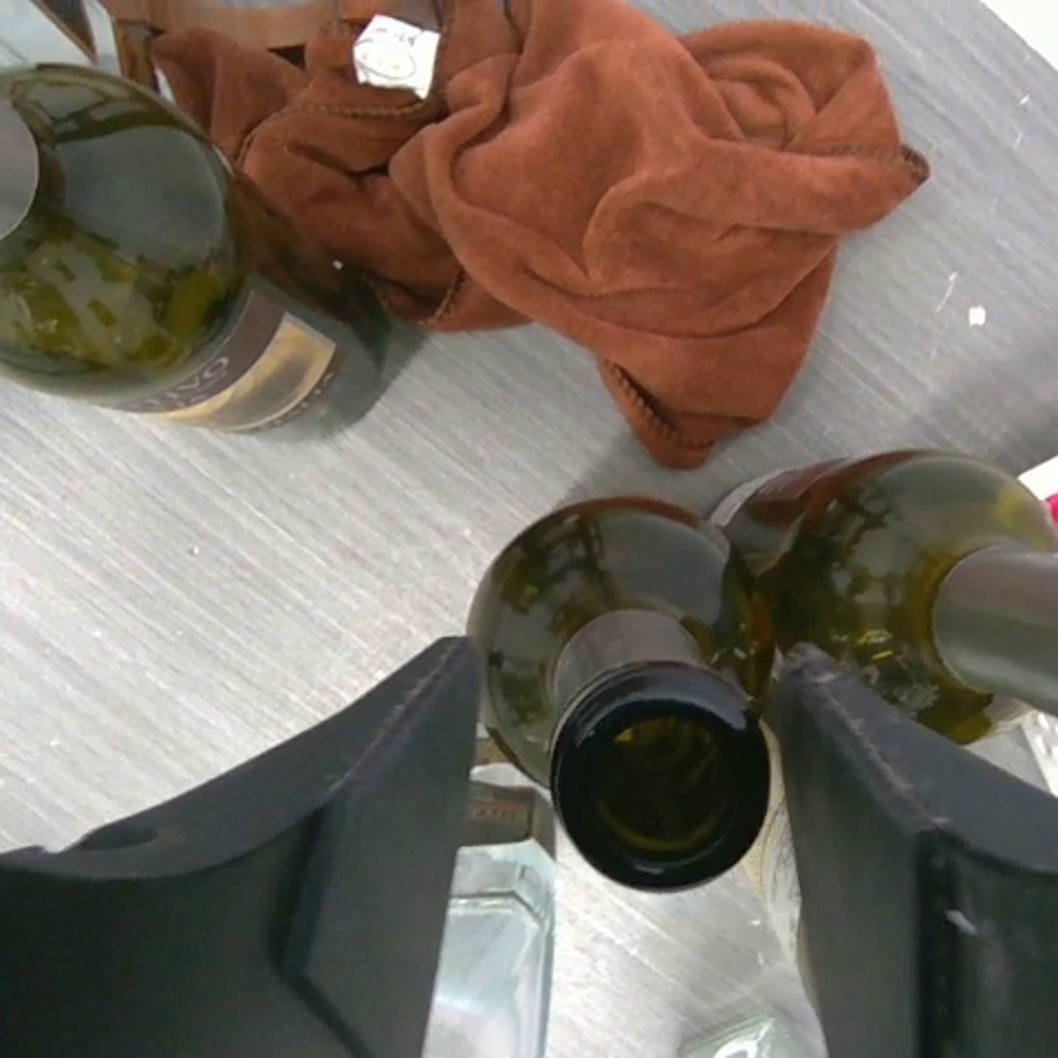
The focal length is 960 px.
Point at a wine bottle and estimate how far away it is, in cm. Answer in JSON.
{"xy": [104, 265], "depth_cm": 19.7}
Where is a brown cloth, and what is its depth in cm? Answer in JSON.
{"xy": [616, 188], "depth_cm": 34.8}
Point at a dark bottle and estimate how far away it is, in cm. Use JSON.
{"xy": [922, 578], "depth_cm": 19.8}
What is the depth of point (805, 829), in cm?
11.4
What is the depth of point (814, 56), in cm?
37.7
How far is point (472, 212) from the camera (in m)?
0.342
